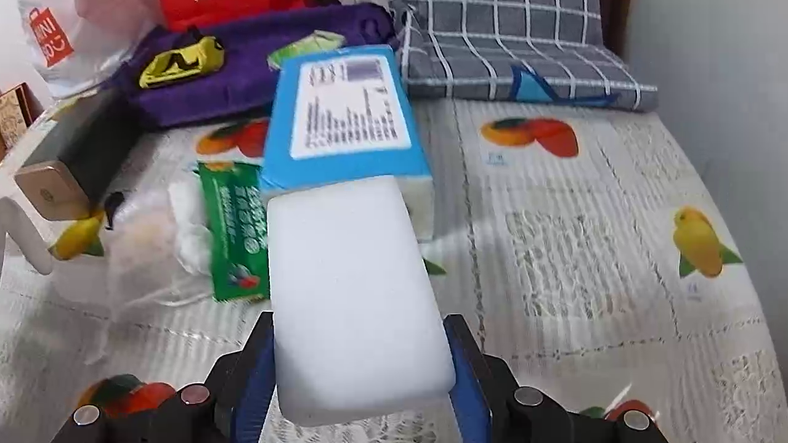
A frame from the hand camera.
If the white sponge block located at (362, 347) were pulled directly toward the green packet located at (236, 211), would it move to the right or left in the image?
left

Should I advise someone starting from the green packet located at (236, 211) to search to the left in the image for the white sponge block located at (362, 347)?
no

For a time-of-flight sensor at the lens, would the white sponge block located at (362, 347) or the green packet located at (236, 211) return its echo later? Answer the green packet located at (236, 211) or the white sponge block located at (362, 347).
the green packet

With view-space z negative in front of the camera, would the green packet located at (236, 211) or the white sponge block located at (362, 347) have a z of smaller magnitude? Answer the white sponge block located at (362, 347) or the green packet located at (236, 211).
the white sponge block

